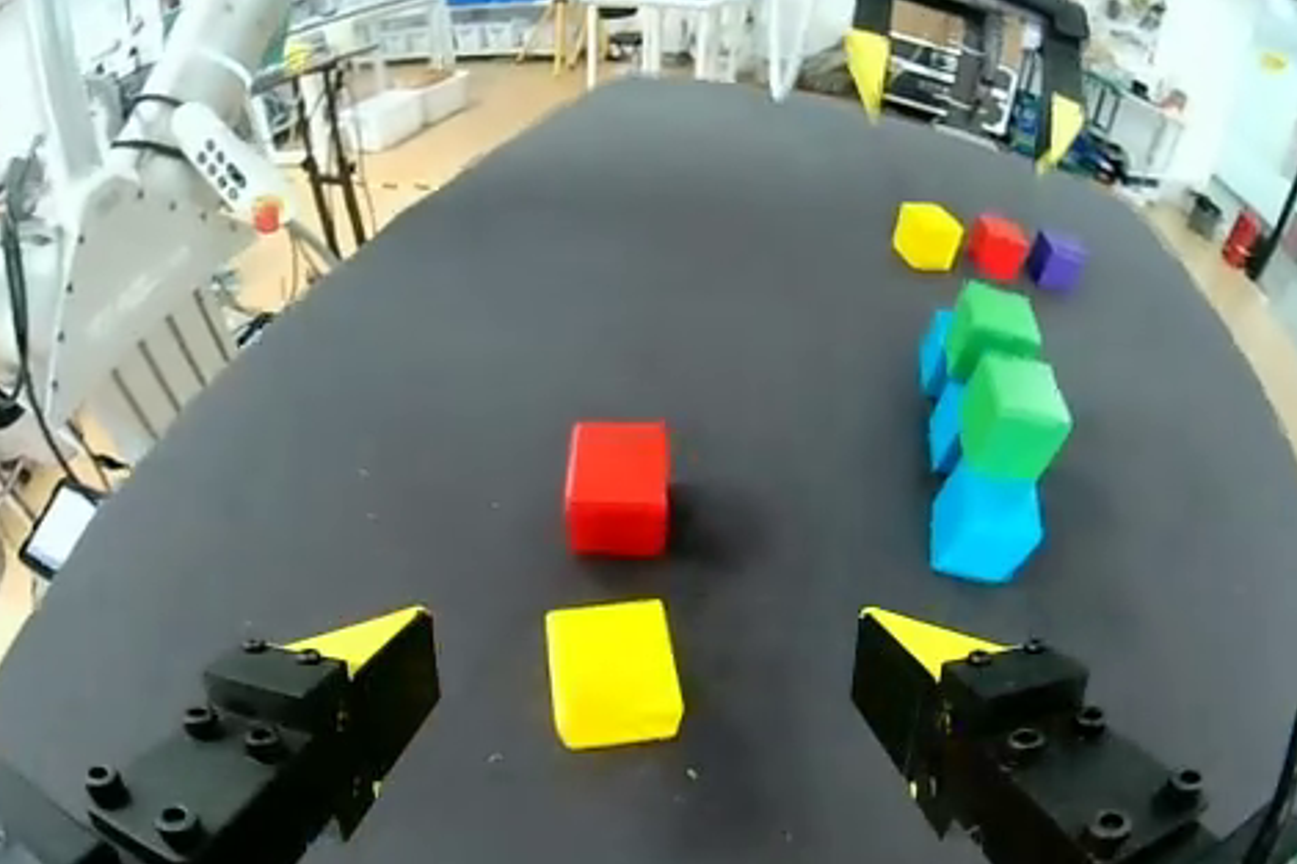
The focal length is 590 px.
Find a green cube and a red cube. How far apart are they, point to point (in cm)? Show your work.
Green cube: at (1014, 407), depth ≈ 15.7 cm
Red cube: at (614, 495), depth ≈ 16.4 cm
Gap across the image ≈ 12.4 cm
Depth gap = 16.4 − 15.7 = 0.7 cm
Total distance = √(gap across the image² + depth gap²) = √(12.4² + 0.7²) = 12.4 cm
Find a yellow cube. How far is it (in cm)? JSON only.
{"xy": [614, 680], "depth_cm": 12.4}
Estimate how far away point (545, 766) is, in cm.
13.3
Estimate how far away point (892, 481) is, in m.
0.210
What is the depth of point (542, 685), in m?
0.151
